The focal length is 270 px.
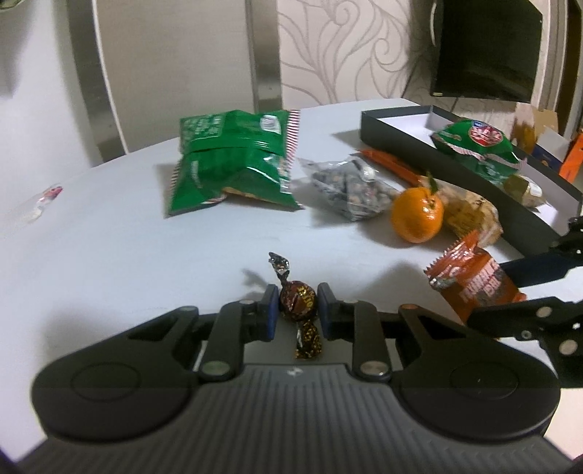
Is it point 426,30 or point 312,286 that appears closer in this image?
point 312,286

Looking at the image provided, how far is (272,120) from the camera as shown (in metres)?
0.25

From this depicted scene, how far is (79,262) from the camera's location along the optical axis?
0.659ft

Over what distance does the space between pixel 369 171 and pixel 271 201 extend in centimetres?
9.6

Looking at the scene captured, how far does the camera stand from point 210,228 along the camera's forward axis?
0.23 m

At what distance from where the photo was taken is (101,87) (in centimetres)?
34.4

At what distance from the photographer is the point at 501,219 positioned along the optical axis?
8.06 inches

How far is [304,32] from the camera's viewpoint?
1.597ft

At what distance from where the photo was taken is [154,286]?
0.18 m

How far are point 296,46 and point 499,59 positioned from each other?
797 mm

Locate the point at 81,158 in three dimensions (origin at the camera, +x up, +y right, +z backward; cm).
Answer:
(14.6, -45.8, -43.4)

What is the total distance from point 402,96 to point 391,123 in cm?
44.6

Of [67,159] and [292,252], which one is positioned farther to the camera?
[67,159]

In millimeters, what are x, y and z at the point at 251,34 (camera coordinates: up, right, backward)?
(355, -81, -407)

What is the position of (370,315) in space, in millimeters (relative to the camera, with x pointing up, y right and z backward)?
(-32, 27, -92)

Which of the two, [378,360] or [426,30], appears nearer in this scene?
[378,360]

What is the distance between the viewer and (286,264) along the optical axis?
16.1cm

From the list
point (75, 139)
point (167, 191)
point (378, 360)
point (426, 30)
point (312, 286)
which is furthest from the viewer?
point (426, 30)

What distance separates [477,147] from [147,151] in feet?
1.47

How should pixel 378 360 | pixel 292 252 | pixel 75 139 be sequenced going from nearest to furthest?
1. pixel 378 360
2. pixel 292 252
3. pixel 75 139

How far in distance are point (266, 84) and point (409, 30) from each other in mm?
469

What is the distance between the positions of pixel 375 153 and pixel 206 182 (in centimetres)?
19.7

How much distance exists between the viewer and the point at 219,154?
0.22 metres
